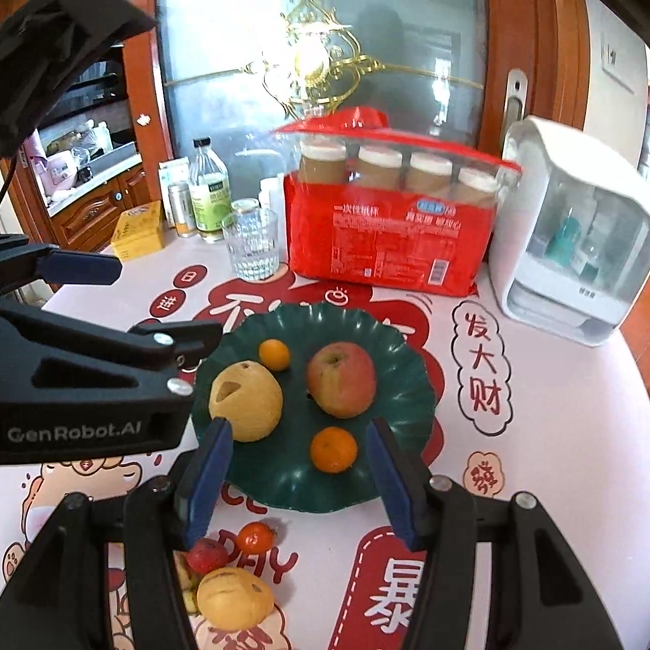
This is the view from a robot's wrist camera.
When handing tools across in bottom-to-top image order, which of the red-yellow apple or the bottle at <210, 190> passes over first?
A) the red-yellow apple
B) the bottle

A)

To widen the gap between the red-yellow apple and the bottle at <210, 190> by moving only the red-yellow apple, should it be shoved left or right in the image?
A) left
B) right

B)

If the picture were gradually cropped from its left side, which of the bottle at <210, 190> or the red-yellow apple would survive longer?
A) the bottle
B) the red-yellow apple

B)

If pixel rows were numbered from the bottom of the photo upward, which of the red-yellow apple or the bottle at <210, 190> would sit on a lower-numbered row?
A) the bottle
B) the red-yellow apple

B)

